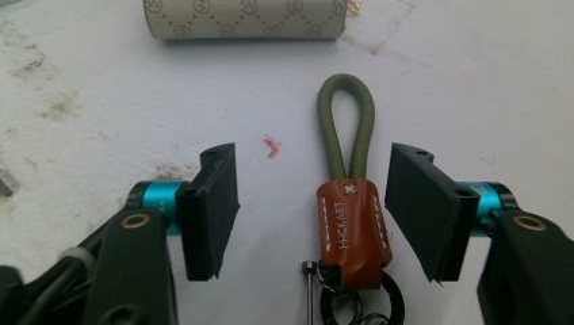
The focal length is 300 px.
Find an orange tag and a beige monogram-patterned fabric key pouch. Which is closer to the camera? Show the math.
Orange tag: at (355, 247), depth ~ 10.2 cm
Beige monogram-patterned fabric key pouch: at (180, 18), depth ~ 15.4 cm
Compare the depths: 10.2 < 15.4
Answer: orange tag
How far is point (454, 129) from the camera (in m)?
0.151
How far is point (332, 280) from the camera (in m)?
0.101
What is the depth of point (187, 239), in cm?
7.2
